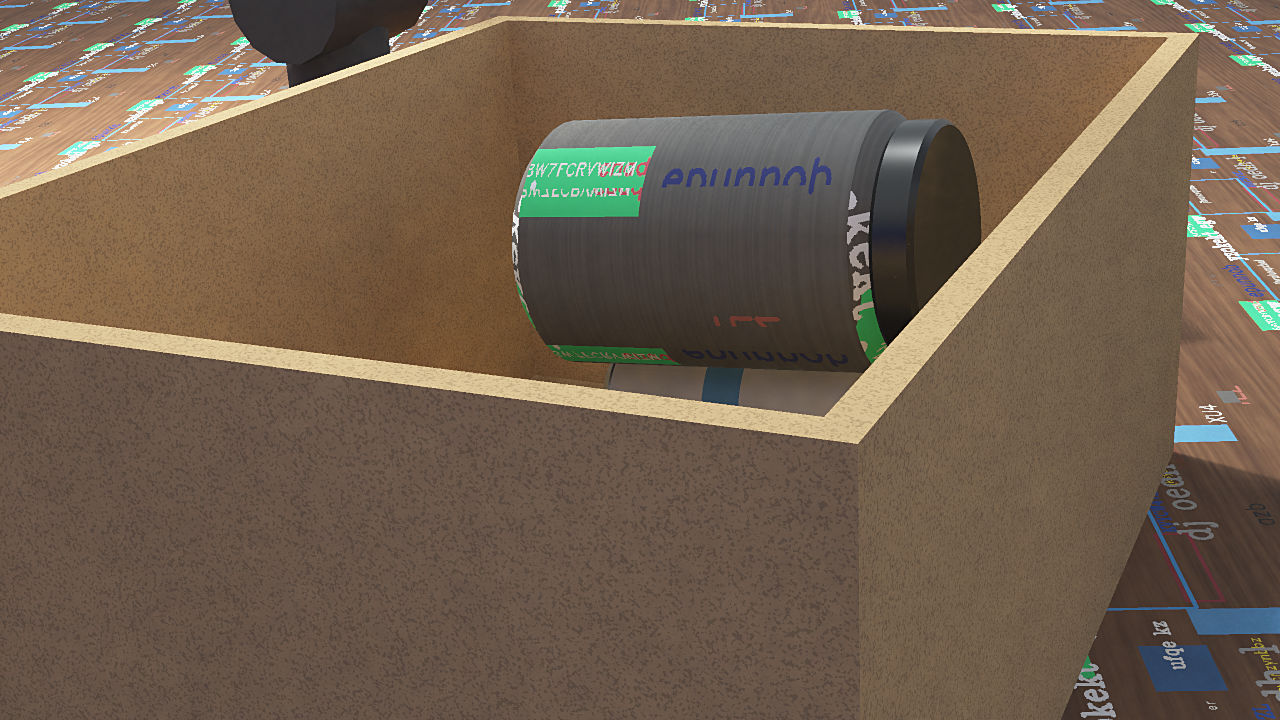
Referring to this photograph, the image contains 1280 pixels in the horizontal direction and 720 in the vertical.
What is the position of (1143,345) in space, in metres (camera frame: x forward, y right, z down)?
(0.587, 0.174, -0.005)

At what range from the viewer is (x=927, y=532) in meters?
0.347

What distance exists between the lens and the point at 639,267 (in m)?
0.567

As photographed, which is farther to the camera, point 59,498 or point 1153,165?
point 1153,165

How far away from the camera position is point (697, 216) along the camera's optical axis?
55.6 cm

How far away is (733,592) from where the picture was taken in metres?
0.319

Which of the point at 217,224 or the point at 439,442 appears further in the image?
the point at 217,224

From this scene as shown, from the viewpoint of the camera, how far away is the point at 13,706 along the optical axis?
424 millimetres

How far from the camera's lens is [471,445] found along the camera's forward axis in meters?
0.333

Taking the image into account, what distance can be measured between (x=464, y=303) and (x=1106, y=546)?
0.303m

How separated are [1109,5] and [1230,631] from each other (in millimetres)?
1242

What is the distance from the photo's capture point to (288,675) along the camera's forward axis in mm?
378

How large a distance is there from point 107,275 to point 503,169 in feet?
0.822

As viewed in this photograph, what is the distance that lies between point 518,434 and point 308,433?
0.051 m

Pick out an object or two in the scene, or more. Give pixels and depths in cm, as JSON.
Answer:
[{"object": "jar", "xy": [741, 236], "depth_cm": 54.8}]

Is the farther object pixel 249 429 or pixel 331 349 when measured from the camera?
pixel 331 349

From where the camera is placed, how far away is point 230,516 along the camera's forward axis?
369mm

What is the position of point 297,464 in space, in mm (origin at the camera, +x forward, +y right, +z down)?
(355, -72, 22)
